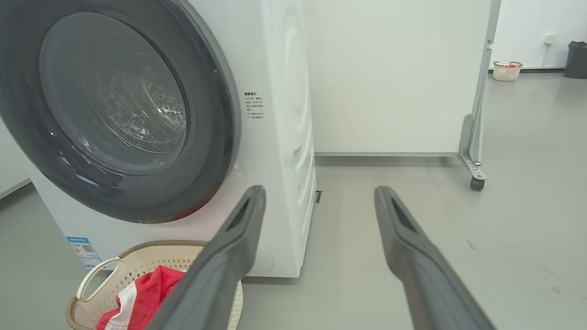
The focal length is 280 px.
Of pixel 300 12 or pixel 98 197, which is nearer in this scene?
pixel 98 197

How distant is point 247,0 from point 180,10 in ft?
0.310

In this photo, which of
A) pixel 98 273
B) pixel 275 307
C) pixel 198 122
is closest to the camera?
pixel 198 122

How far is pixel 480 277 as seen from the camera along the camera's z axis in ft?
2.013

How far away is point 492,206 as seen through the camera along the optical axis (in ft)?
2.785

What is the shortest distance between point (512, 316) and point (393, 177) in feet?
2.126

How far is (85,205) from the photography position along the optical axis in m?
0.652

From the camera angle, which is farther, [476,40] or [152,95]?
[476,40]

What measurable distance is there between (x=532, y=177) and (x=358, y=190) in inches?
25.73

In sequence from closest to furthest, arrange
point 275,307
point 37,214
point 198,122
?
point 198,122, point 275,307, point 37,214

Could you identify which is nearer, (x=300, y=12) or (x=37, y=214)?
(x=300, y=12)

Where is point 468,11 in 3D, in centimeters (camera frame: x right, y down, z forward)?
(52.3, -46.1, 83.2)

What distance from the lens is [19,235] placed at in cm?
103.3

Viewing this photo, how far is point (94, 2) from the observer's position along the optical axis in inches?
16.78

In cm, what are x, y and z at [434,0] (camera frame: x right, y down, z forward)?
(42.1, -49.5, 84.5)

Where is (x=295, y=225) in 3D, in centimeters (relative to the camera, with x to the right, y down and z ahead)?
(0.3, 13.8, 63.0)

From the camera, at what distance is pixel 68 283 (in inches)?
30.11

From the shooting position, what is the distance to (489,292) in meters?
0.576

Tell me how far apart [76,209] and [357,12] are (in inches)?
38.03

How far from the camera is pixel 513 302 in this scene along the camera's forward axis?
54.1 cm

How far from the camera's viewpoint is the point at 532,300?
0.536m

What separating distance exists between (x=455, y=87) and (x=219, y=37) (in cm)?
84.7

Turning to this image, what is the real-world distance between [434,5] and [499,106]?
132.8cm
